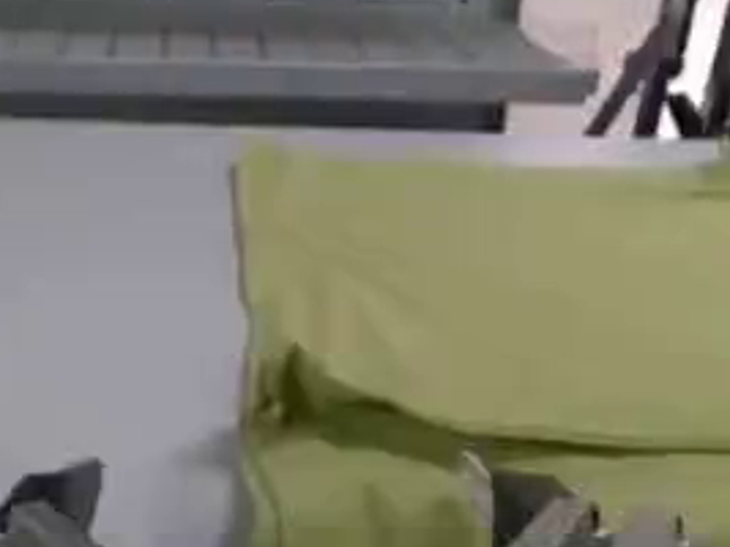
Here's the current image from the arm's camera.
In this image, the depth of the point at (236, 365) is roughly 30.1 cm.
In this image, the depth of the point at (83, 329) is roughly 31.0 cm.
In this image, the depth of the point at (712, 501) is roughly 25.9 cm.
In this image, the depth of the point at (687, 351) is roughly 34.1 cm.
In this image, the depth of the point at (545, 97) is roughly 103.5 cm.
